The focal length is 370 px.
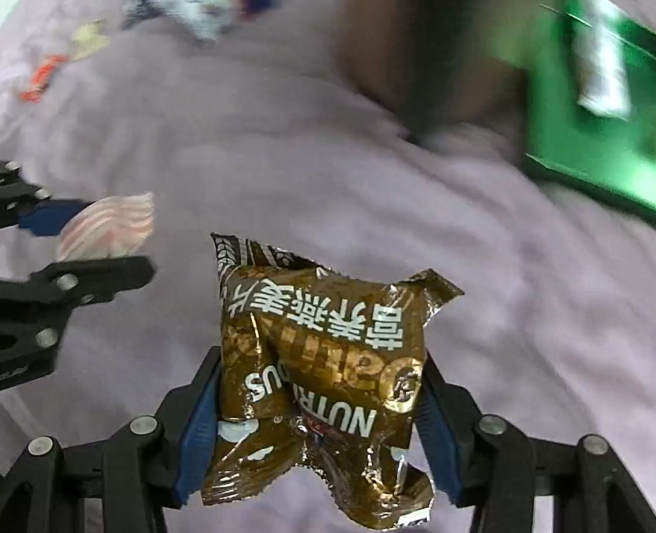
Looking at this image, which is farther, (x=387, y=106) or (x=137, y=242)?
(x=387, y=106)

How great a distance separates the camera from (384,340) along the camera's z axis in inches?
3.69

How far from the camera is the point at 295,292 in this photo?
0.102 meters

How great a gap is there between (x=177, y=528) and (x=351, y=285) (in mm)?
206

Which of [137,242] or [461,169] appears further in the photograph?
[461,169]

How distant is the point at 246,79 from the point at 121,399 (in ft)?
0.787

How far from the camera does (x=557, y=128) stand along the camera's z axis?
0.233 meters

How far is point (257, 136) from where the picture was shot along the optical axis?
0.233 m

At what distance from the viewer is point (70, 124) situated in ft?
0.841

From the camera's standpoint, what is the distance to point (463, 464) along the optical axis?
69mm

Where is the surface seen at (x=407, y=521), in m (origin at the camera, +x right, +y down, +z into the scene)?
(0.026, 0.080, 0.095)

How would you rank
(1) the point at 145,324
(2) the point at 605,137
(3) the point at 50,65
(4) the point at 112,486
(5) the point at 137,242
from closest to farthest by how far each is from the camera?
(4) the point at 112,486 < (5) the point at 137,242 < (1) the point at 145,324 < (2) the point at 605,137 < (3) the point at 50,65

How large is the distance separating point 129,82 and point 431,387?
0.322m

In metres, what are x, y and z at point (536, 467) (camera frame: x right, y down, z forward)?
(0.048, 0.046, 0.066)

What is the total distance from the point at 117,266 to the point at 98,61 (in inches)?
11.01

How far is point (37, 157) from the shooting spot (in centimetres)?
25.3

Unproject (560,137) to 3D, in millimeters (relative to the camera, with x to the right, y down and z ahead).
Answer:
(179, -97, 231)

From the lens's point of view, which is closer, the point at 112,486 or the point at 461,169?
the point at 112,486

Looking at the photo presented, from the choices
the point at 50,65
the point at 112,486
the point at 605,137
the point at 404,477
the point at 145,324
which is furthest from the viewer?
the point at 50,65

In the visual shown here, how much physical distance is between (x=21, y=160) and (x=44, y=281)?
0.856 ft

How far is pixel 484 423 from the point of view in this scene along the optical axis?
0.252 ft

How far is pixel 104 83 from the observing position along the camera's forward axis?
263 millimetres

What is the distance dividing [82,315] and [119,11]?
331 mm
